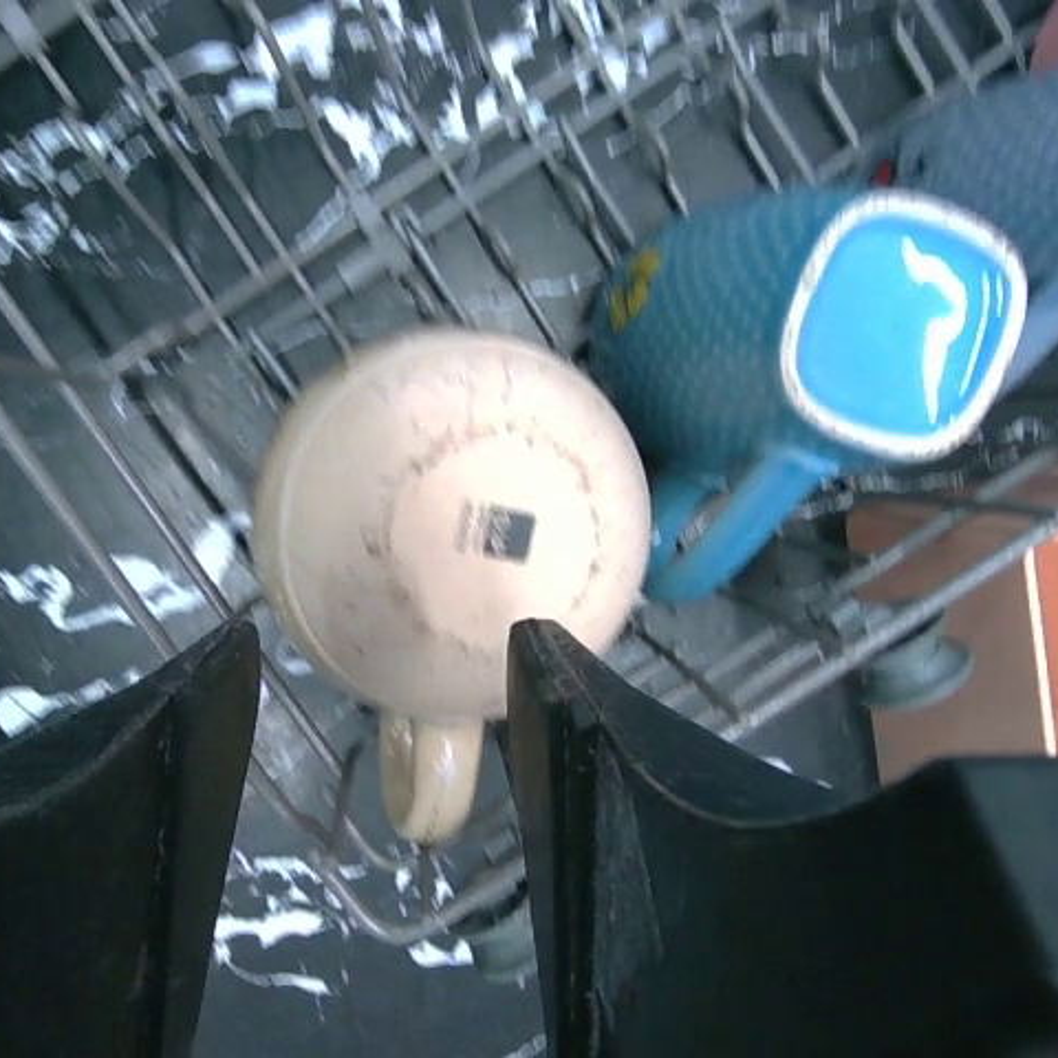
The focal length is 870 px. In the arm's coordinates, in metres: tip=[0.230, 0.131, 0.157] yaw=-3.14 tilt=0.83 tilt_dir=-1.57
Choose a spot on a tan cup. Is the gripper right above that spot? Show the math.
Tan cup: at (452, 486)
Where the gripper would land: (388, 608)
Error right in the image ≈ 0.014 m
Error up in the image ≈ 0.026 m
Image right, in the arm's axes = (cos(yaw), sin(yaw)) = (cos(-3.14), sin(-3.14)) = (-1.000, -0.002)
Image up, in the arm's axes = (-sin(yaw), cos(yaw)) = (0.002, -1.000)
Move = error right × image right + error up × image up = 0.014 × (-1.000, -0.002) + 0.026 × (0.002, -1.000) = (-0.014, -0.026) m
Goal = tip + move = (0.230, 0.131) + (-0.014, -0.026) = (0.216, 0.105) m
Length of the move = √((-0.014)² + (-0.026)²) = 0.030 m
Lined up (within 0.02 m)? 0.030 ≥ 0.02, so no
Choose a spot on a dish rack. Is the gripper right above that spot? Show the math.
Dish rack: at (613, 115)
Where the gripper would land: (388, 608)
Error right in the image ≈ 0.070 m
Error up in the image ≈ 0.147 m
Image right, in the arm's axes = (cos(yaw), sin(yaw)) = (cos(-3.14), sin(-3.14)) = (-1.000, -0.002)
Image up, in the arm's axes = (-sin(yaw), cos(yaw)) = (0.002, -1.000)
Move = error right × image right + error up × image up = 0.070 × (-1.000, -0.002) + 0.147 × (0.002, -1.000) = (-0.070, -0.147) m
Goal = tip + move = (0.230, 0.131) + (-0.070, -0.147) = (0.160, -0.016) m
Length of the move = √((-0.070)² + (-0.147)²) = 0.163 m
Lined up (within 0.02 m)? 0.163 ≥ 0.02, so no
